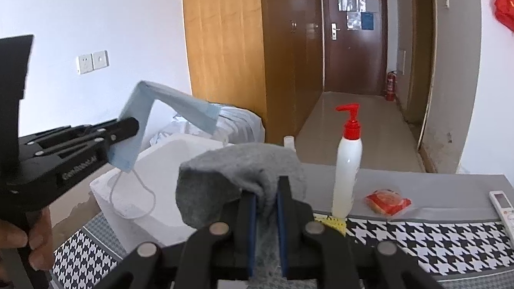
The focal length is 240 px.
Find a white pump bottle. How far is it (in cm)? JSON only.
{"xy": [348, 167], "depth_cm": 34.1}
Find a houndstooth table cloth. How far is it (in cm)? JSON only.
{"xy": [439, 241], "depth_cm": 27.9}
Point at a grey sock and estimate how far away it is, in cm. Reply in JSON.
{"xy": [234, 171], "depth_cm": 10.3}
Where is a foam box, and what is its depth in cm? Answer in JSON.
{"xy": [172, 156], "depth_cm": 33.9}
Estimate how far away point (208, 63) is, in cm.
156.6
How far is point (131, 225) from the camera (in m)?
0.186
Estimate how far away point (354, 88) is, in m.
3.691
